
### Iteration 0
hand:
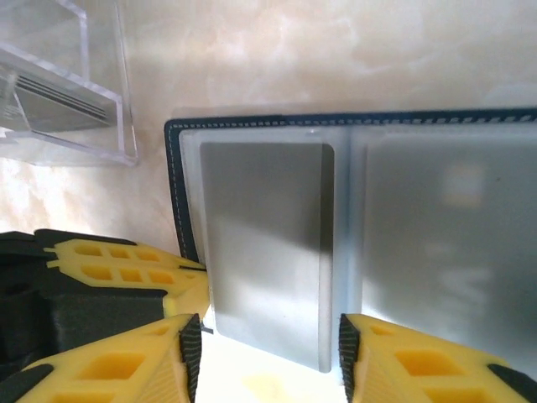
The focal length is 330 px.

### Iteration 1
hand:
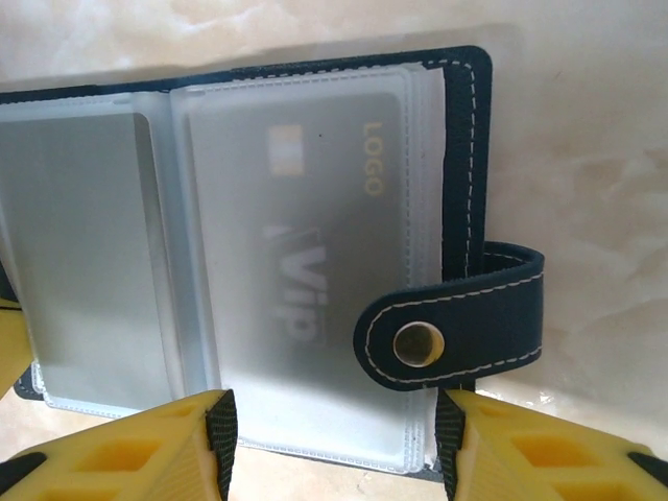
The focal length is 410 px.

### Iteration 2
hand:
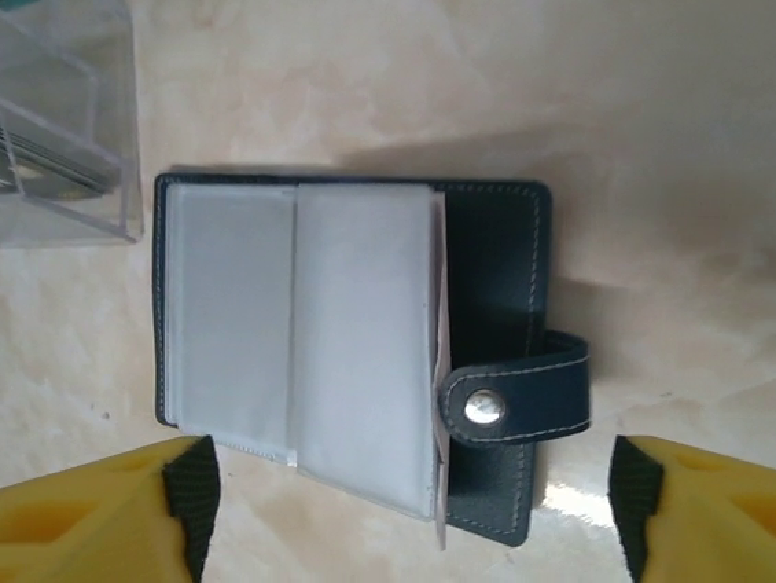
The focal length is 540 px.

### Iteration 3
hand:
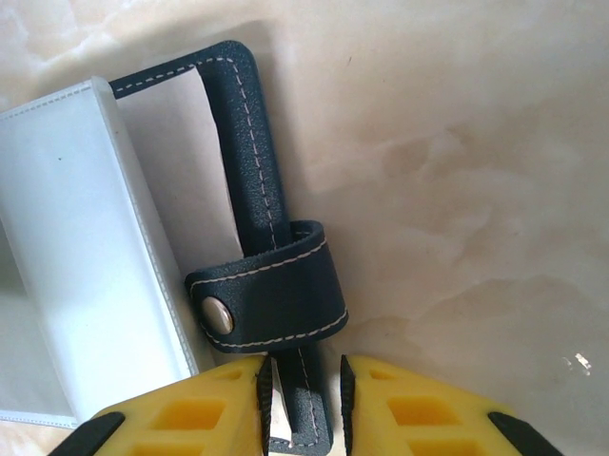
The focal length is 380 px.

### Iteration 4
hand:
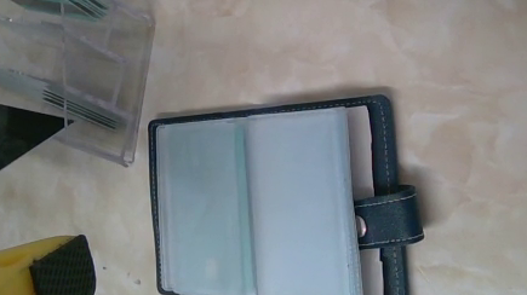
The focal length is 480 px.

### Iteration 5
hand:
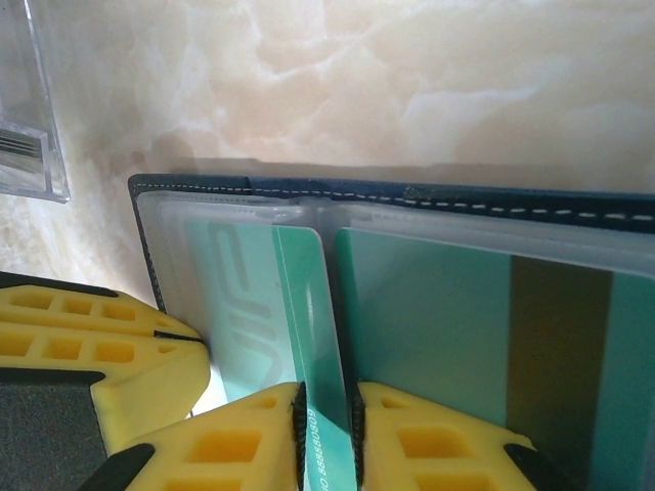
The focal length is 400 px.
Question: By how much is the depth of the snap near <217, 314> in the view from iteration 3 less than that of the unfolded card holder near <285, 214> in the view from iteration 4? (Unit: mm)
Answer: 148 mm

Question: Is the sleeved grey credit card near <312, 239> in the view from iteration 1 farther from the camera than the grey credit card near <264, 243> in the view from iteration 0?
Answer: no

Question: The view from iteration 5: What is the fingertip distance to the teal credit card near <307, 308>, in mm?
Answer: ~24 mm

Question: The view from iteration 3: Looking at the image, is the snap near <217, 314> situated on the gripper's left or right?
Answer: left

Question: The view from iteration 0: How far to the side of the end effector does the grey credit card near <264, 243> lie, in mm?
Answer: left 2 mm

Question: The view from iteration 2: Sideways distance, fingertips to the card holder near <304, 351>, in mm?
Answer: left 36 mm

